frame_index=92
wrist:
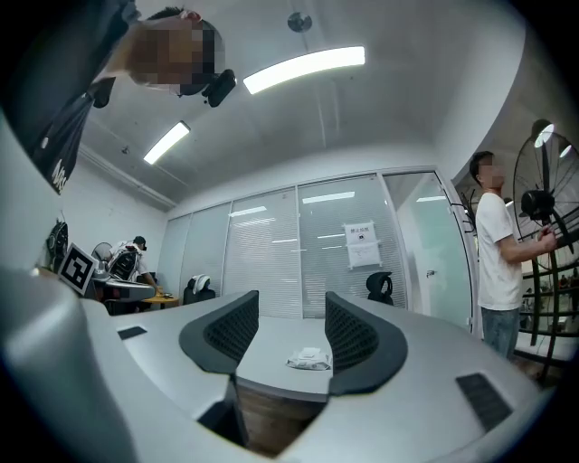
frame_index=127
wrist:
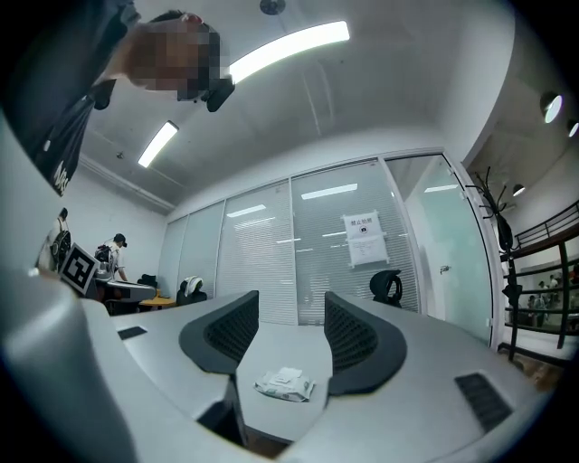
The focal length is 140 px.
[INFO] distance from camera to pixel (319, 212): 1.37 m
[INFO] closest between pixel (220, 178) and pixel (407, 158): pixel (407, 158)
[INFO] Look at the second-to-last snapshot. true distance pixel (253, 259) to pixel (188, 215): 1.93 m
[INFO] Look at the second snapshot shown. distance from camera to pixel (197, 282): 1.40 m
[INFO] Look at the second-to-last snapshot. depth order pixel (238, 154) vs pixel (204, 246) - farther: pixel (238, 154)
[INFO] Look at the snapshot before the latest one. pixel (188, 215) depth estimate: 2.43 m
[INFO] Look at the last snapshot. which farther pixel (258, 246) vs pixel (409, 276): pixel (258, 246)
